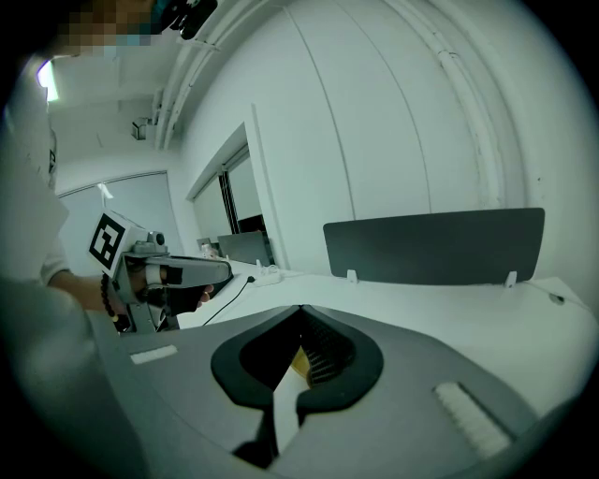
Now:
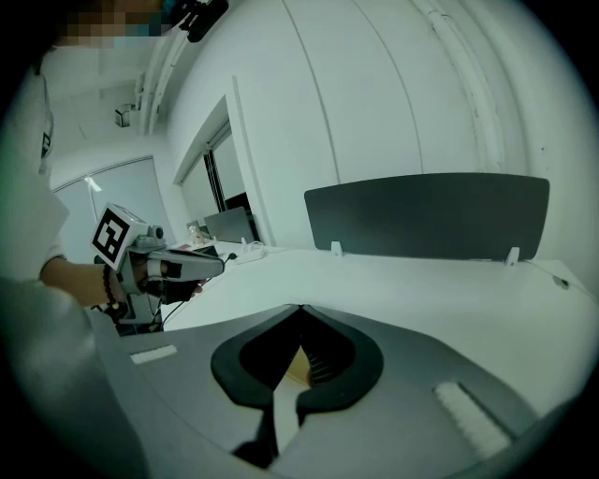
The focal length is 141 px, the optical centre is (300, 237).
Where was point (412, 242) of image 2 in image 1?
[420, 271]
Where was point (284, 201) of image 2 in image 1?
[300, 228]
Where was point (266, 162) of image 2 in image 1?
[284, 190]
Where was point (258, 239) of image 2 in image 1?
[273, 261]
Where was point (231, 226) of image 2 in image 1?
[246, 247]
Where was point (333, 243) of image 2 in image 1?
[349, 271]
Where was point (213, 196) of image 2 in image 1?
[227, 215]
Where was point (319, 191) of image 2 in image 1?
[337, 224]
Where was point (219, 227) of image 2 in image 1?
[232, 246]
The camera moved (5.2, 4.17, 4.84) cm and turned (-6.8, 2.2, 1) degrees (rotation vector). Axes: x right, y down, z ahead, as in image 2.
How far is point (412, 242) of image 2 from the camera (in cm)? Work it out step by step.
In image 1: (420, 271)
Lens distortion: too large to triangulate
Estimated depth ≈ 35.0 cm
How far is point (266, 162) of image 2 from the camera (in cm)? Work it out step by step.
In image 1: (284, 190)
Lens distortion: too large to triangulate
Estimated depth ≈ 67.7 cm
